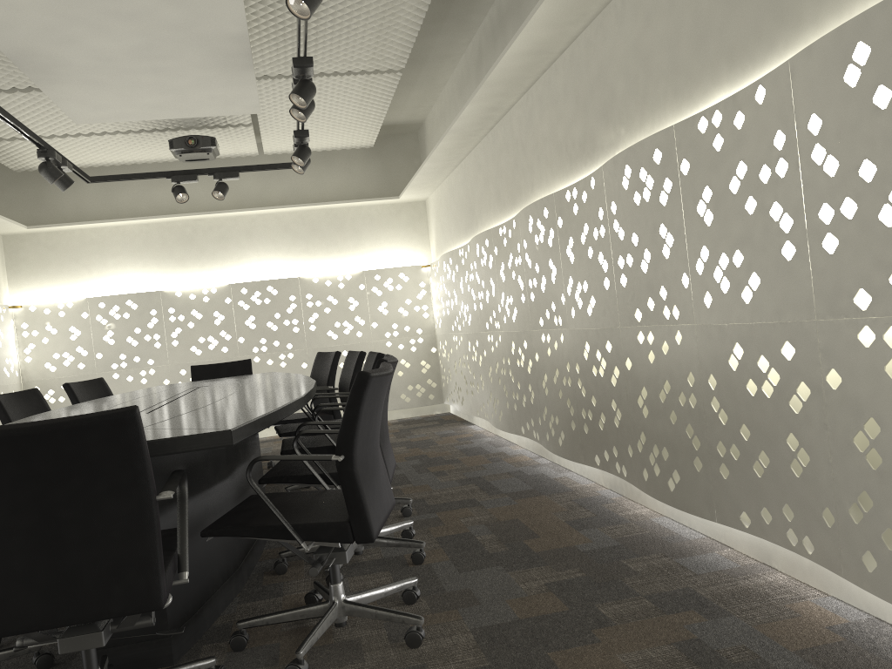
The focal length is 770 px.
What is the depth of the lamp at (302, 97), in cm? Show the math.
Edge pixels: (304, 78), (299, 122)
True span ≈ 20.8 cm
Apparent span = √((304 − 299)² + (122 − 78)²) = 44 px
Depth = focal length × true span ÷ apparent span = 770 × 20.8 ÷ 44 = 364.0 cm
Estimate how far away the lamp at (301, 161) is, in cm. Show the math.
Edge pixels: (308, 145), (294, 171)
True span ≈ 18.4 cm
Apparent span = √((308 − 294)² + (171 − 145)²) = 30 px
Depth = focal length × true span ÷ apparent span = 770 × 18.4 ÷ 30 = 472.3 cm
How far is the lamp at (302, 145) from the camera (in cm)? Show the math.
Edge pixels: (304, 128), (301, 166)
True span ≈ 22.8 cm
Apparent span = √((304 − 301)² + (166 − 128)²) = 38 px
Depth = focal length × true span ÷ apparent span = 770 × 22.8 ÷ 38 = 462.0 cm
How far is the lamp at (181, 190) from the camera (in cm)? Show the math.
Edge pixels: (183, 174), (183, 203)
True span ≈ 19.8 cm
Apparent span = 203 − 174 = 29 px
Depth = focal length × true span ÷ apparent span = 770 × 19.8 ÷ 29 = 525.7 cm
